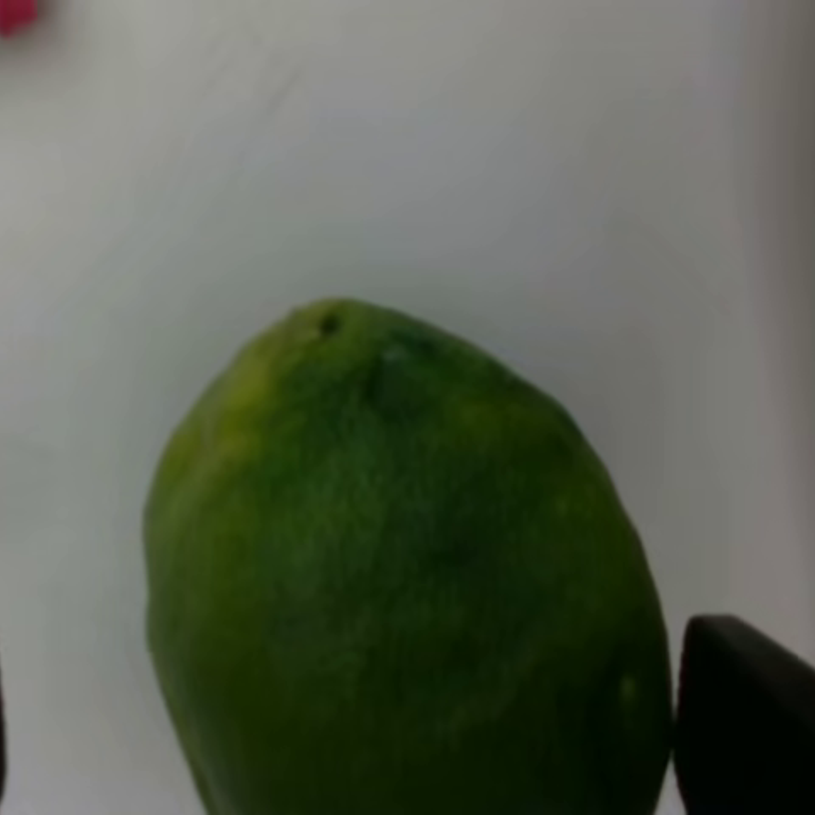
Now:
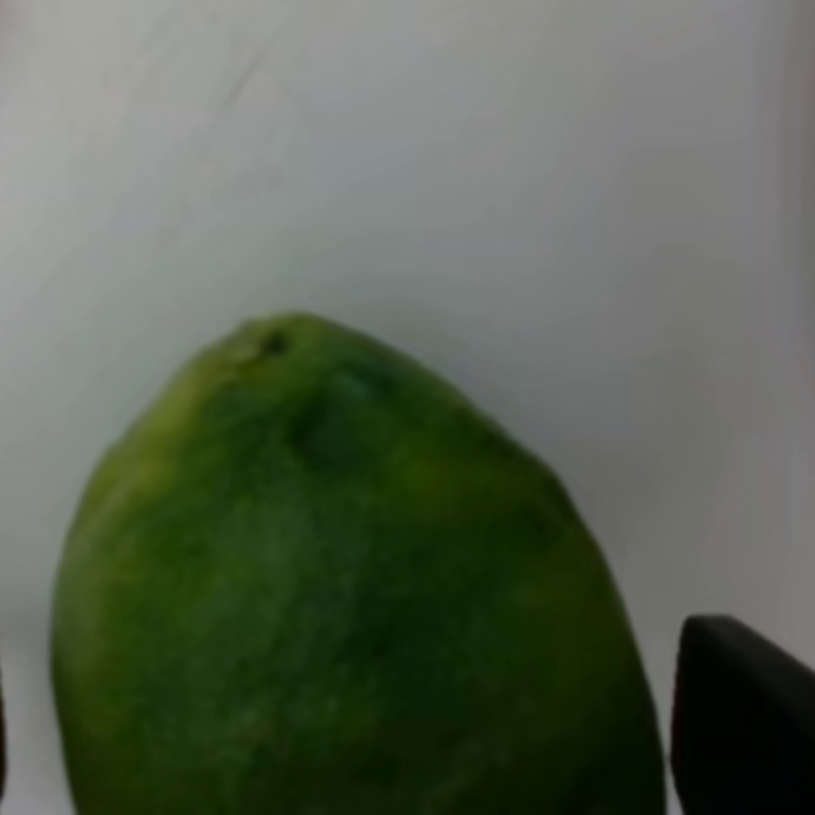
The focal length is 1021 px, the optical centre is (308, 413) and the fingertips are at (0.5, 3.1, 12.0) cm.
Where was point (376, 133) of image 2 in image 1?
[388, 134]
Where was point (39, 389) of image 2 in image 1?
[90, 357]
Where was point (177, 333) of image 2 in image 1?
[211, 310]
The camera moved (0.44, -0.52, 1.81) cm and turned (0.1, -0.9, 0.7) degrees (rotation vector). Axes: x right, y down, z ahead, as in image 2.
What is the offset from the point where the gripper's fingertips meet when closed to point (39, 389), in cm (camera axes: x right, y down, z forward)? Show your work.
Same point in image 1: (90, 357)
Lens distortion: small
Without the rotation = (90, 357) rotated by (-0.1, 0.9, -0.7) degrees = (106, 362)
Disparity in x = 106 - 39 = 67 px
Pixels from centre = 106 - 308 = -202 px
Depth = (focal length × move right - pixels from centre × move ahead) / disparity = (1021 × 0.44 - (-202) × 1.81) / 67 = (449.24 - (-365.62)) / 67 = 814.86 / 67 = 12.2 cm
Right of the camera = (x - centre x) × depth / focal length = (39 - 308) × 12.2 / 1021 = -3.2 cm
Down from the camera = (y - centre y) × depth / focal length = (389 - 413) × 12.2 / 1021 = -0.3 cm
Offset = (right, down, depth) - fingertips = (-3.2, -0.3, 12.2) - (0.5, 3.1, 12.0) = (-3.7, -3.4, 0.2) cm
If I closed now, would that point be between the fingertips? no
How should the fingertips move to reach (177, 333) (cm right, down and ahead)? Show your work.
Same point in image 1: (211, 310)
Lens distortion: small
Without the rotation = (211, 310) rotated by (-0.1, 0.9, -0.7) degrees = (226, 313)
Disparity in x = 226 - 177 = 49 px
Pixels from centre = 226 - 308 = -82 px
Depth = (focal length × move right - pixels from centre × move ahead) / disparity = (1021 × 0.44 - (-82) × 1.81) / 49 = (449.24 - (-148.42)) / 49 = 597.66 / 49 = 12.2 cm
Right of the camera = (x - centre x) × depth / focal length = (177 - 308) × 12.2 / 1021 = -1.6 cm
Down from the camera = (y - centre y) × depth / focal length = (333 - 413) × 12.2 / 1021 = -1.0 cm
Offset = (right, down, depth) - fingertips = (-1.6, -1.0, 12.2) - (0.5, 3.1, 12.0) = (-2.1, -4.1, 0.2) cm
If I closed now, would that point be between the fingertips? no
